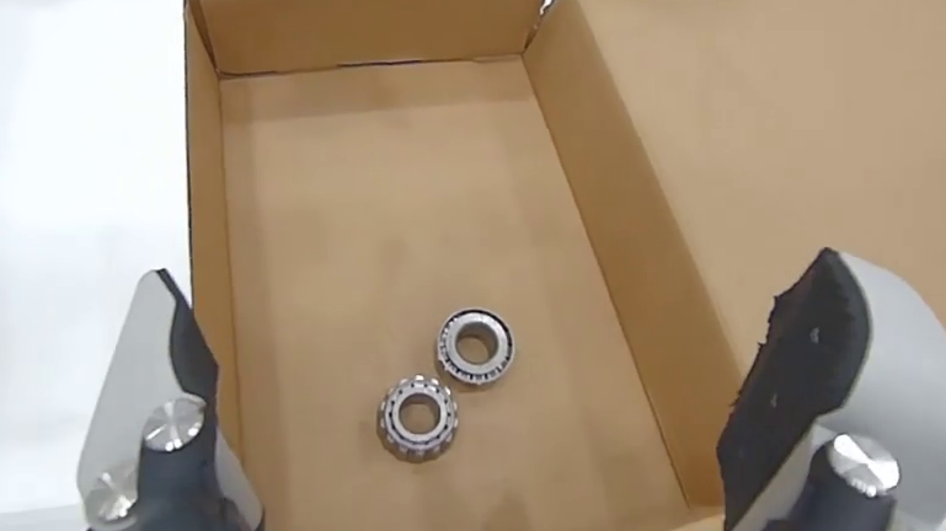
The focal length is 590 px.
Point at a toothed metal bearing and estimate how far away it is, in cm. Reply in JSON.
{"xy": [418, 395], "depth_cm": 27.0}
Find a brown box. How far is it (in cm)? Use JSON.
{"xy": [774, 65], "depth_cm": 30.6}
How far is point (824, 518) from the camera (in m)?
0.070
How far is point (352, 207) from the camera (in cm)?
32.5
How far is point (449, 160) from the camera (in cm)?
34.9
